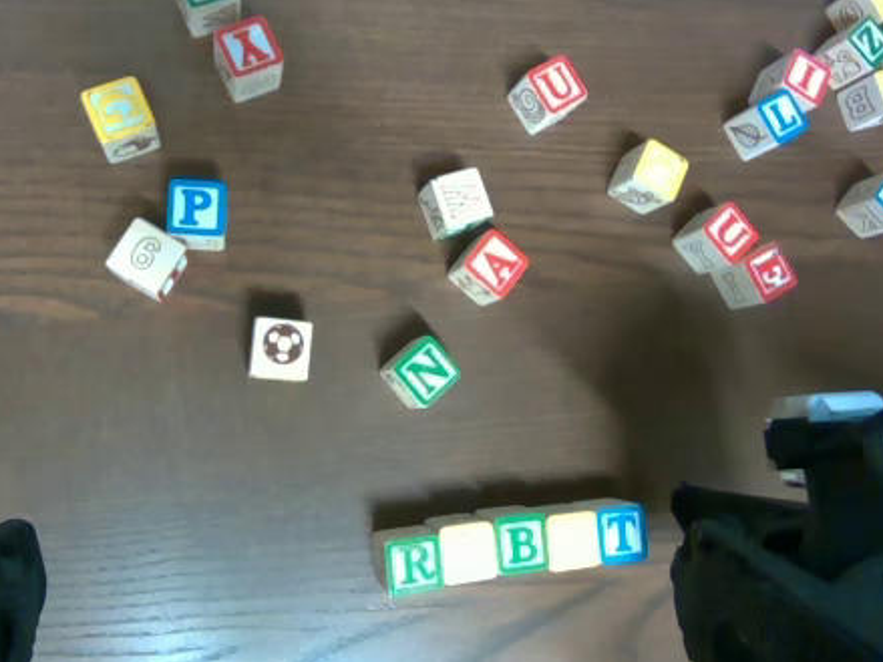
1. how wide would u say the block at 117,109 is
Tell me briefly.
Around 2.9 centimetres across.
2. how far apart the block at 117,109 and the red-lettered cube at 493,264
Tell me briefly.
Looks like 21.8 centimetres.
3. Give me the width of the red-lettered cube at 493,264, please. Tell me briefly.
I'd say 3.9 centimetres.
